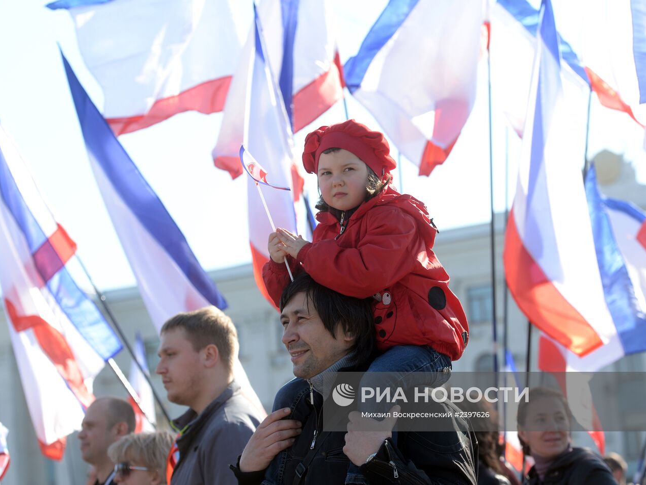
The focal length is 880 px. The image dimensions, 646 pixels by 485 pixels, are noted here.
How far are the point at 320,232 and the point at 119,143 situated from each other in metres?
4.50

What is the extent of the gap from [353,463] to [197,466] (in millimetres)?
1496

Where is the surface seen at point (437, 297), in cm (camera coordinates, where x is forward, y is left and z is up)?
(273, -36, -17)

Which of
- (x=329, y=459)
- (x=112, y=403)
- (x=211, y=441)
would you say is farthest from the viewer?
(x=112, y=403)

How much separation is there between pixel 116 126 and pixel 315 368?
16.7 feet

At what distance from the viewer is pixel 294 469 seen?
269 centimetres

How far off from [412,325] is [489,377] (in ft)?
9.86

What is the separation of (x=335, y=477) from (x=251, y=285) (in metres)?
36.4

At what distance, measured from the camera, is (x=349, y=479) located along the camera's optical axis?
8.08 feet

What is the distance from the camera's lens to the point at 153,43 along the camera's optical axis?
7.53 m

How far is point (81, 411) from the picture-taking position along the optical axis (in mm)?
7715

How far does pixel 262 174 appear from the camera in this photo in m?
3.54

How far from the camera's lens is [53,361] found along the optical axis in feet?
25.1

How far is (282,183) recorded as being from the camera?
616cm

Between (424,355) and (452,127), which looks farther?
(452,127)

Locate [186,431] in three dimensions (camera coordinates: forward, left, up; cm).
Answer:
(397, 62, -85)

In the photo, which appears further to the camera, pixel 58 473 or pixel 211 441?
pixel 58 473

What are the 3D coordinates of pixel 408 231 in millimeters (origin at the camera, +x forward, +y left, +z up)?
(2723, -266, 35)

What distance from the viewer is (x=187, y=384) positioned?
4227 mm

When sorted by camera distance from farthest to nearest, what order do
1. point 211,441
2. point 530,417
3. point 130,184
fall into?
point 130,184
point 530,417
point 211,441

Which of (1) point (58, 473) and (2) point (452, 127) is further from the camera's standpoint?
(1) point (58, 473)

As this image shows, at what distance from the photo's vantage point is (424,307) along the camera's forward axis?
269 cm

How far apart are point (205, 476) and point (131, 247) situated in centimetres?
343
